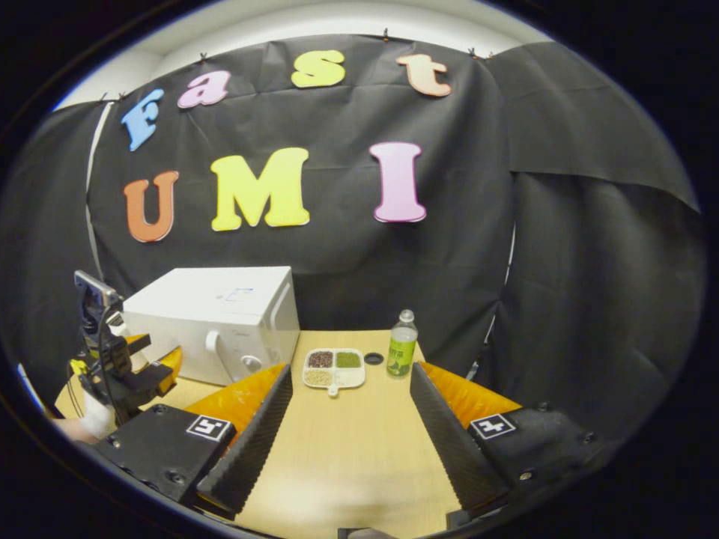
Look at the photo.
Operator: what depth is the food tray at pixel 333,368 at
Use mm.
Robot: The food tray at pixel 333,368 sits about 581 mm away.
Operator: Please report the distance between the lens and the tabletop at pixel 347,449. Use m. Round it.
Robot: Roughly 0.34 m.
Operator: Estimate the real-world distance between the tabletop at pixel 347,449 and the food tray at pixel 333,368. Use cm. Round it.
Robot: ~27 cm
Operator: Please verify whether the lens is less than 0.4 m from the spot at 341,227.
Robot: no
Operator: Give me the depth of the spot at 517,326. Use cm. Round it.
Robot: The spot at 517,326 sits about 77 cm away.
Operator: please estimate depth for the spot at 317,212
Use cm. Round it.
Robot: About 77 cm from the camera.
